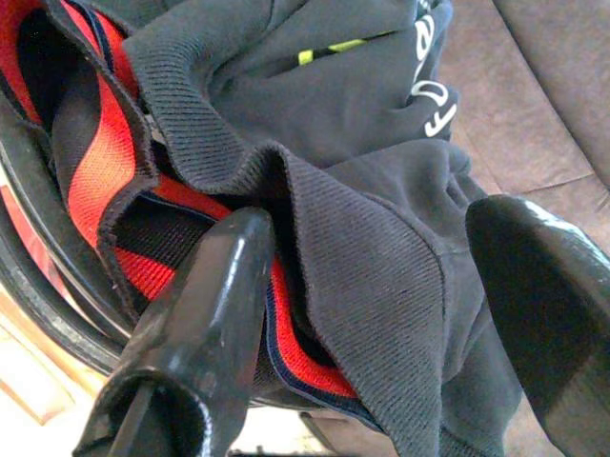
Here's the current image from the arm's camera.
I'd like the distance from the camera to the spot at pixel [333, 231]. 9.9 centimeters.
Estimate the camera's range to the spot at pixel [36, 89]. 10.4 centimeters.
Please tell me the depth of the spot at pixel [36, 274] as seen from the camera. 17.1 centimeters.
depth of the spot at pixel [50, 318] 17.2 centimeters.
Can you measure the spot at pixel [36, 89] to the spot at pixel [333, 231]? 8.9 centimeters.
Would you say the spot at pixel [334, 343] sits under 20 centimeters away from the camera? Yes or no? Yes.
